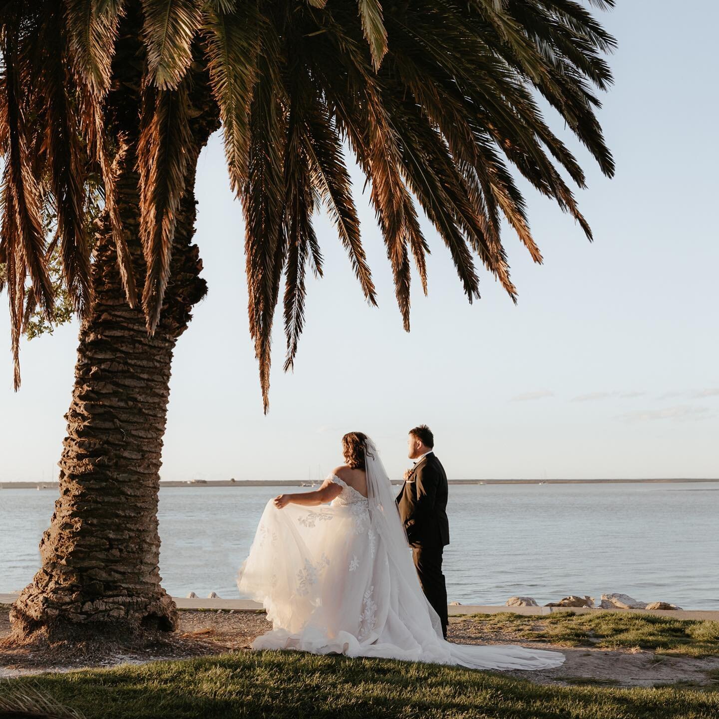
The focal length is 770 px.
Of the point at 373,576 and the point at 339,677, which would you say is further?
the point at 373,576

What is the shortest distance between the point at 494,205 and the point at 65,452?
15.8 ft

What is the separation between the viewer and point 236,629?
8.41 metres

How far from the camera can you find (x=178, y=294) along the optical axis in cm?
743

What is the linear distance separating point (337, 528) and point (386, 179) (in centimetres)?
326

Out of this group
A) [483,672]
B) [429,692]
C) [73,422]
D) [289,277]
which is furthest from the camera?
[289,277]

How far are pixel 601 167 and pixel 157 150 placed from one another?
192 inches

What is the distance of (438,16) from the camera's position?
7.49 m

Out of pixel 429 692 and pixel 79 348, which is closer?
pixel 429 692

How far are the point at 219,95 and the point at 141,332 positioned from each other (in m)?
2.41

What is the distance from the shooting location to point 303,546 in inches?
283

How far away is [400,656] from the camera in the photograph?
6445 mm

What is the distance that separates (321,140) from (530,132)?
2.48 metres

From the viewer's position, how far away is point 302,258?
9.45m

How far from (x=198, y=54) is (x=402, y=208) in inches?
92.0

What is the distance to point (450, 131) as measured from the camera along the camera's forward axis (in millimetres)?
7270

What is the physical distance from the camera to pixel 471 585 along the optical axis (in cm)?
1820

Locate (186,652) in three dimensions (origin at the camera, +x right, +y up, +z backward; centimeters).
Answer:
(-153, -259, -682)

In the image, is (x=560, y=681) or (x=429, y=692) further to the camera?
(x=560, y=681)

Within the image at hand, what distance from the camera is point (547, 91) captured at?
27.1ft

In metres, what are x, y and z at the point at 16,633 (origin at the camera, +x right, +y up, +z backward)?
(-3.07, -2.45, -6.91)

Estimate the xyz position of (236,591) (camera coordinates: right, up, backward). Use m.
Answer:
(-2.84, -5.39, -17.92)

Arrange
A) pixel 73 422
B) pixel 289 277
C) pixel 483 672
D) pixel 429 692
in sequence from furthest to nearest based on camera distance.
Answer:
pixel 289 277
pixel 73 422
pixel 483 672
pixel 429 692
